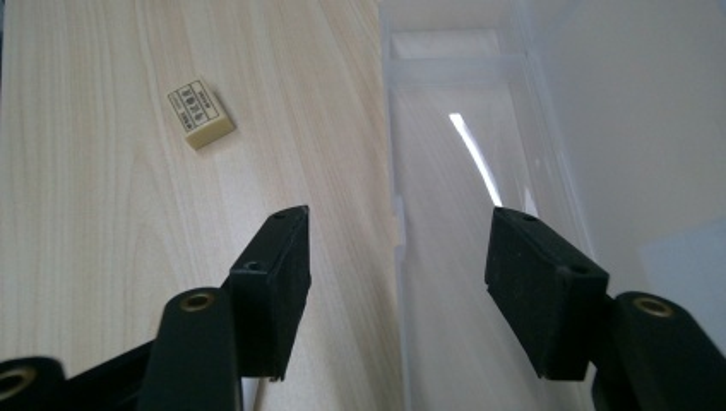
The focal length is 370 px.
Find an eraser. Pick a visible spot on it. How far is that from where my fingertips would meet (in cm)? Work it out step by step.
Where the fingertips would meet: at (392, 227), depth ~ 11.2 cm
Eraser: at (204, 122), depth ~ 18.1 cm
Forward = object depth - fingertip depth = 18.1 - 11.2 = 6.9 cm
Right of the fingertips ~ -8.6 cm
Down from the fingertips ~ -4.7 cm
Distance = sqrt(forward**2 + right**2 + down**2) = sqrt(6.9**2 + (-8.6)**2 + (-4.7)**2) = 12.0 cm
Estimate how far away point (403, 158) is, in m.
0.184
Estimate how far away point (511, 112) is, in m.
0.193
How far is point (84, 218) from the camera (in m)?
0.177
